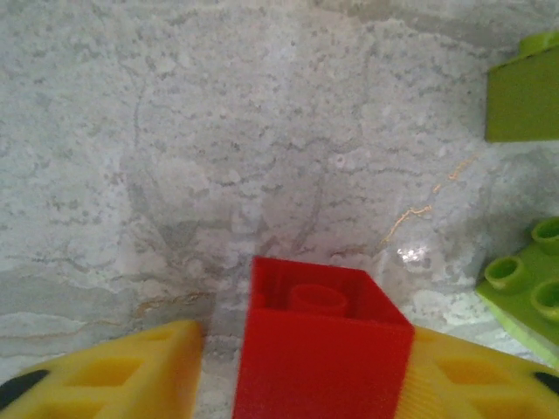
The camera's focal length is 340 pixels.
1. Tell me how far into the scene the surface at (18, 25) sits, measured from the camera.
7.8 centimetres
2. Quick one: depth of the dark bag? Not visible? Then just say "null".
null
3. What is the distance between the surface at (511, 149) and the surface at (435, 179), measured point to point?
2.2 centimetres
